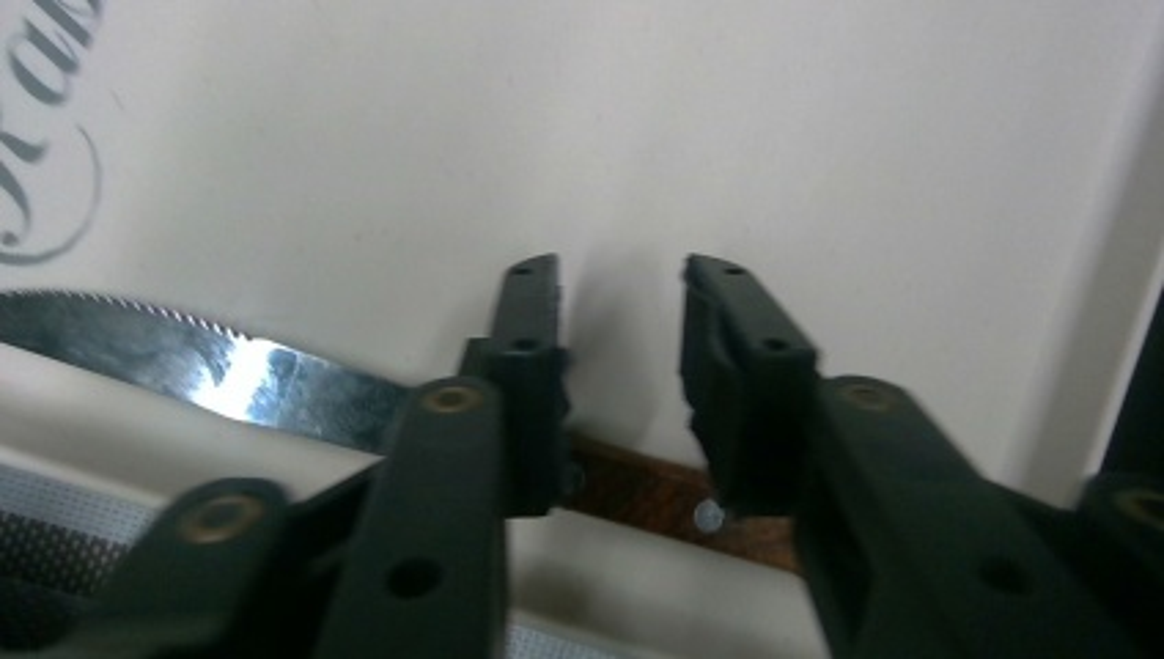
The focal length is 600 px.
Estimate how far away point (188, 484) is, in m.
0.108
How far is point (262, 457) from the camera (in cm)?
11.3
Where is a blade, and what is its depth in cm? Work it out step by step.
Pixel: (259, 383)
Opposite edges: (185, 400), (211, 322)
Span in the image = sqrt((211 - 185)^2 + (400 - 322)^2) = 82 px
Physical span: about 1.5 cm
Distance from the camera = focal length * physical span / span in the image = 600 * 1.5 / 82 = 11.0 cm
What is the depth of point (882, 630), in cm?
5.2
